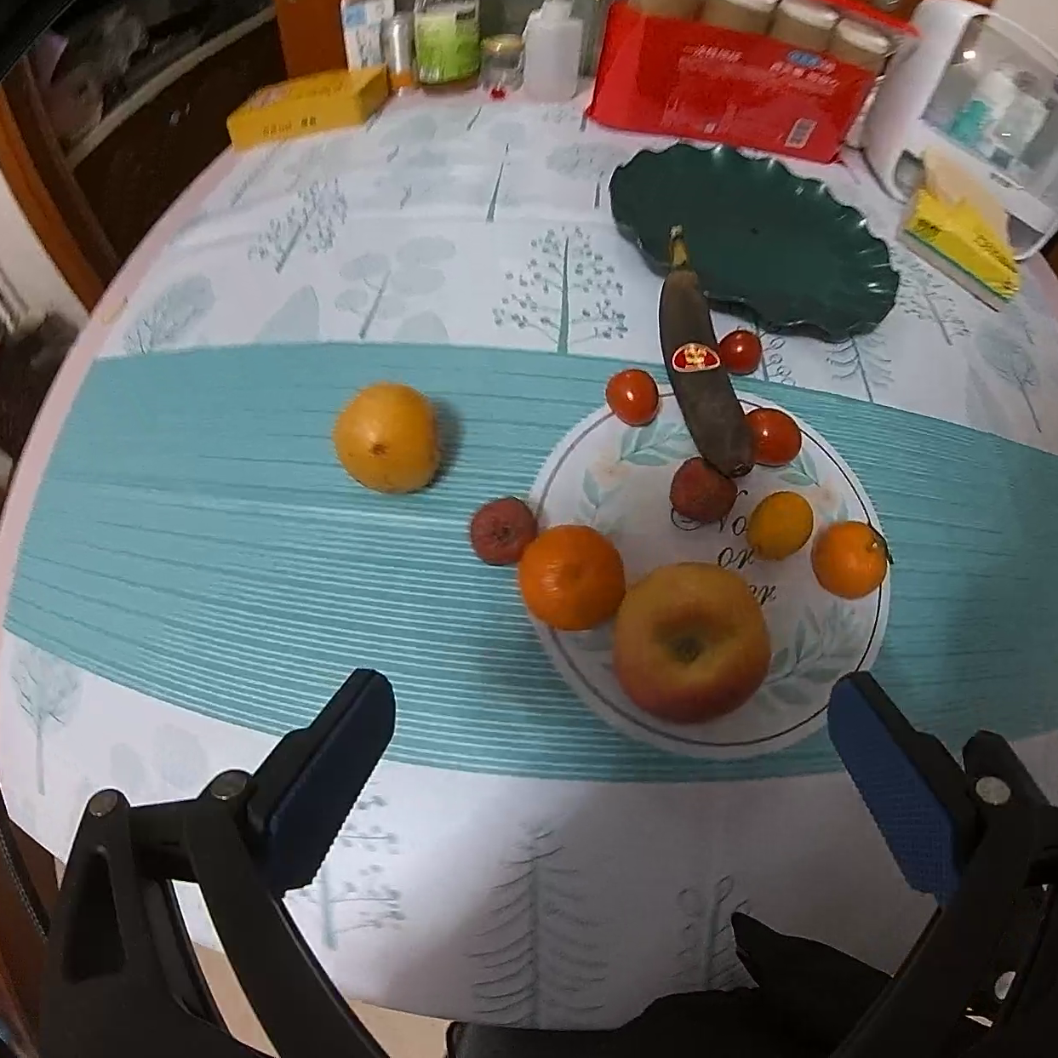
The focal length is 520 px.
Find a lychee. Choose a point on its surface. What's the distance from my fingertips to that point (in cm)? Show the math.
Where the fingertips would meet: at (603, 665), depth ≈ 13.1 cm
Lychee: at (700, 490), depth ≈ 24.7 cm
Forward = object depth - fingertip depth = 24.7 - 13.1 = 11.6 cm
Right of the fingertips ≈ 4.6 cm
Down from the fingertips ≈ -5.3 cm
Straight-line distance = √(forward² + right² + down²) = √(11.6² + 4.6² + (-5.3)²) = 13.6 cm
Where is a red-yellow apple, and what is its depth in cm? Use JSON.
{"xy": [689, 642], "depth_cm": 19.5}
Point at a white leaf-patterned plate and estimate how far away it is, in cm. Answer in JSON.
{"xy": [820, 675], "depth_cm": 24.6}
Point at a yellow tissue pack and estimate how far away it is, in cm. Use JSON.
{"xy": [961, 236], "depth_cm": 36.0}
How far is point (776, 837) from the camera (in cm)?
21.3
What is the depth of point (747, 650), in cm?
19.2
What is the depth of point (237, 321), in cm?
28.4
